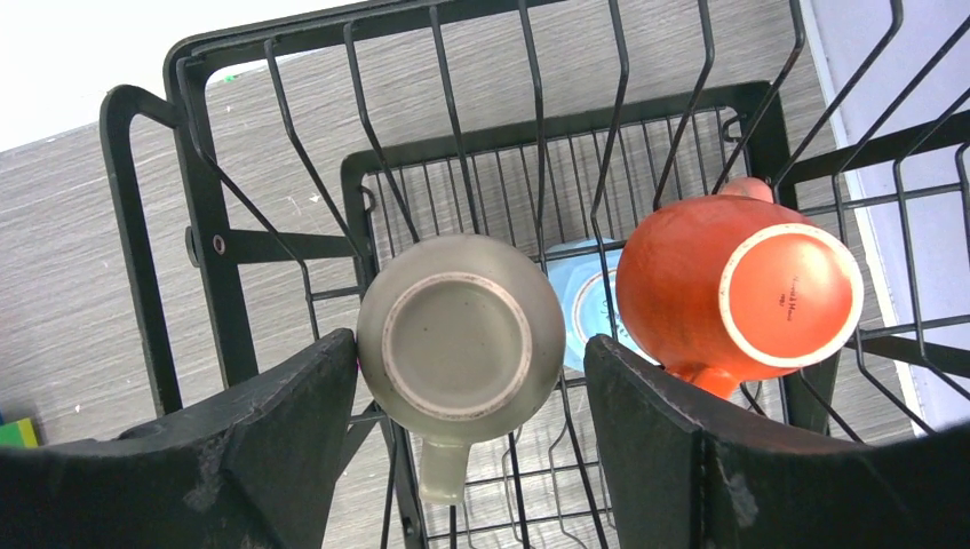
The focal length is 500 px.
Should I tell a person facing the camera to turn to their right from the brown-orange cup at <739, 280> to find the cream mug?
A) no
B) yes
B
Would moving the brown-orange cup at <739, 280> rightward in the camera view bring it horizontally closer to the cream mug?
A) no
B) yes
A
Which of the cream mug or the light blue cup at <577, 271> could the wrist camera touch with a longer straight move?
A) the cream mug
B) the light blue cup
B
